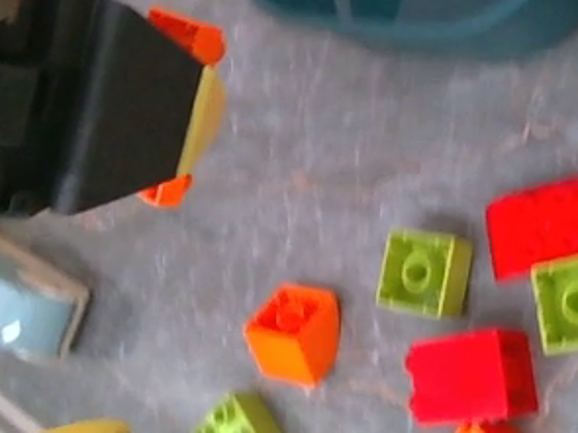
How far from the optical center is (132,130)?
0.718 feet

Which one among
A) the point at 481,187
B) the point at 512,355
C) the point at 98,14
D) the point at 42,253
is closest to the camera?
the point at 98,14

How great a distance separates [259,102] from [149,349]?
0.482ft

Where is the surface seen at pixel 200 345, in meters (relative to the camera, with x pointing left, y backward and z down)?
(0.044, -0.414, 0.067)

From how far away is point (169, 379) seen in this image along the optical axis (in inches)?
16.67

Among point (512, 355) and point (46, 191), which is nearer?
point (46, 191)

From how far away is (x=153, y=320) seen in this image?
0.439m

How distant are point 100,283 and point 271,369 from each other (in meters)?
0.154

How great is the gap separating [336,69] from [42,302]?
0.205 metres

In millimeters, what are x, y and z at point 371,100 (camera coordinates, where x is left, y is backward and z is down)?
(-41, -374, -57)

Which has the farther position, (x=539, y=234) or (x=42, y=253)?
(x=42, y=253)

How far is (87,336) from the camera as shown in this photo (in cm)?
47.1

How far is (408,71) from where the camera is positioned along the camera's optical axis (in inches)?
14.27

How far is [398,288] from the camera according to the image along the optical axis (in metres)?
0.326

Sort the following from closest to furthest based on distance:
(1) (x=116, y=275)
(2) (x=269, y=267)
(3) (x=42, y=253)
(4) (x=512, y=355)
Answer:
(4) (x=512, y=355) < (2) (x=269, y=267) < (1) (x=116, y=275) < (3) (x=42, y=253)

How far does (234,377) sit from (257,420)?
35mm

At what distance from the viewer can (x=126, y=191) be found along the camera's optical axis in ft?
0.738

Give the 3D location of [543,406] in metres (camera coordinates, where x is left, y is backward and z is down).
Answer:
(-0.100, -0.294, 0.075)

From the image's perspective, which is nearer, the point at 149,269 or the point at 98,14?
the point at 98,14

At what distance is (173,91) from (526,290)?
167mm

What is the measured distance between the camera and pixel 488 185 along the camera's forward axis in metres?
0.325

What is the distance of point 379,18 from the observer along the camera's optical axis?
375 mm

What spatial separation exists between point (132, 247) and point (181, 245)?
4.0 centimetres
